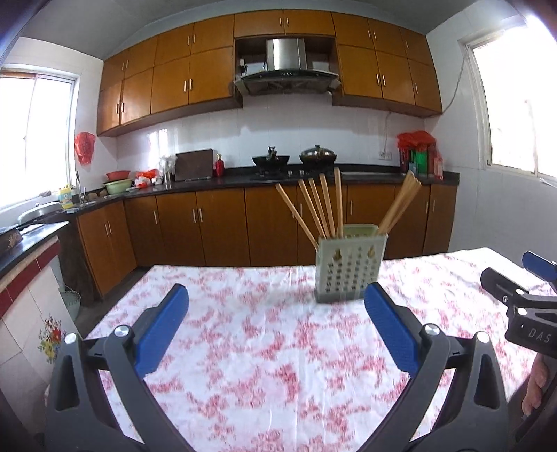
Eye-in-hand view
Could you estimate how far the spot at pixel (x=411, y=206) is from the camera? 1516 mm
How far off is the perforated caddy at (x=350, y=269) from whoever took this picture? 382 mm
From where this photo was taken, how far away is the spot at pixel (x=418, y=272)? 473 mm
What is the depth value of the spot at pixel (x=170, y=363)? 249 mm
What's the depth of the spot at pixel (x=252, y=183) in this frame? 1496 mm
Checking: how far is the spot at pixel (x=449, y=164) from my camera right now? 1518 mm
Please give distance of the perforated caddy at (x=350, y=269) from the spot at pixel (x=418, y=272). 260 mm
